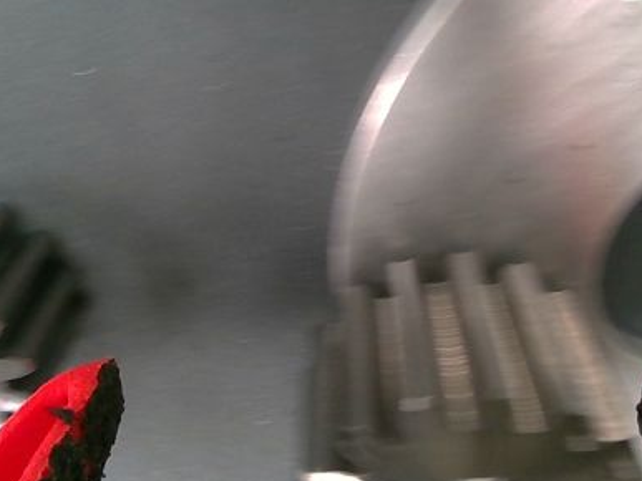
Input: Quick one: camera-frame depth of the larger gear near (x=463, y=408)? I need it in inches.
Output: 3.2 inches
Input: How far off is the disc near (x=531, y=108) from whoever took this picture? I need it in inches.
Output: 3.6 inches
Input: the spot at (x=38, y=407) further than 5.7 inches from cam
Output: no
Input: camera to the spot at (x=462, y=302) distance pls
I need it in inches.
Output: 3.9 inches
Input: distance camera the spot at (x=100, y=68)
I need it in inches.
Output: 3.8 inches
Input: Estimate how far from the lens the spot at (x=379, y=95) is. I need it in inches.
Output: 3.6 inches
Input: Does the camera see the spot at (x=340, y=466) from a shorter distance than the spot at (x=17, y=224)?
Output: yes
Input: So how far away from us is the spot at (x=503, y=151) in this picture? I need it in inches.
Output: 3.7 inches
